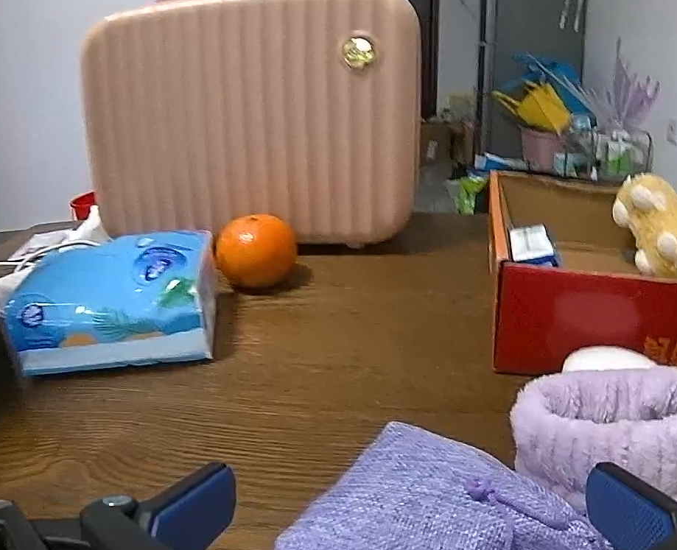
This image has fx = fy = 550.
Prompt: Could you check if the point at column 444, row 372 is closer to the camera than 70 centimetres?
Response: Yes

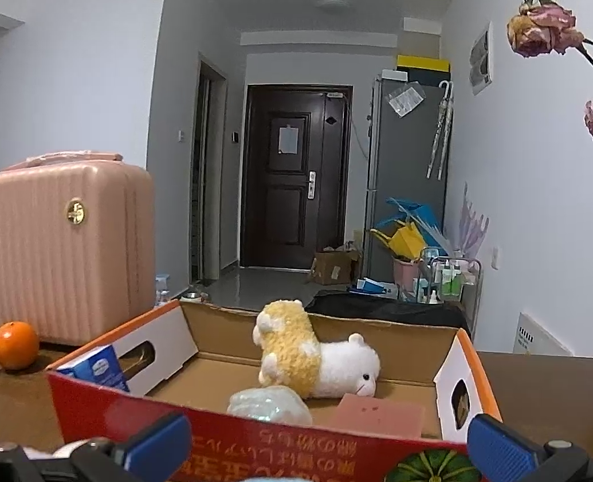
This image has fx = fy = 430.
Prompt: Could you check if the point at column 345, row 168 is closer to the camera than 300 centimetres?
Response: No

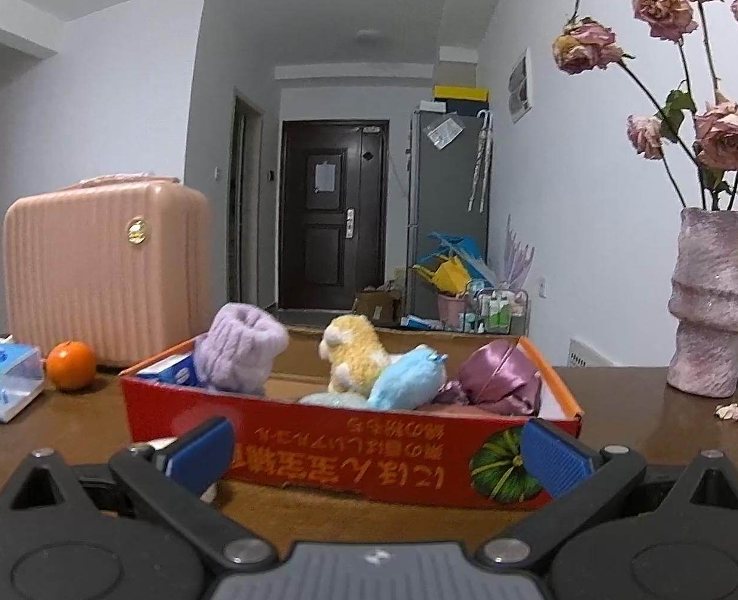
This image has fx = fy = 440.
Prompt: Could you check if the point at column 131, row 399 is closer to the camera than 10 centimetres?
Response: No

